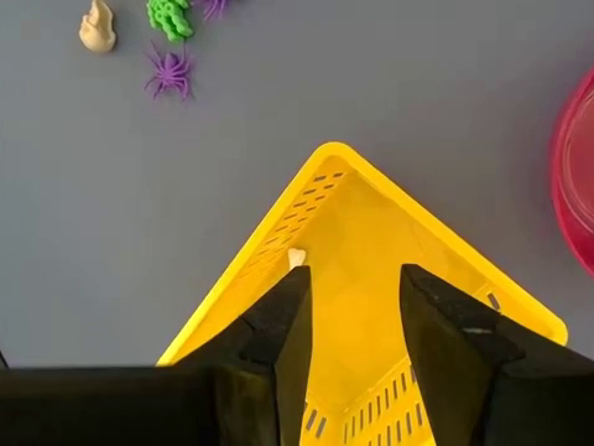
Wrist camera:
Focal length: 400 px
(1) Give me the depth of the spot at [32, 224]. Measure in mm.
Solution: about 270 millimeters
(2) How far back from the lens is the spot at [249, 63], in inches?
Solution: about 7.9 inches
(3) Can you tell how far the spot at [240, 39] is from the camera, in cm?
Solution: about 19.8 centimeters
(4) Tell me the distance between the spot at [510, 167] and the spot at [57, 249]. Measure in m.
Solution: about 0.272 meters
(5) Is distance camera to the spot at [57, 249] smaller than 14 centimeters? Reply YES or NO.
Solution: NO
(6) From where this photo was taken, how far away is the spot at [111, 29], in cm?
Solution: about 21.5 centimeters
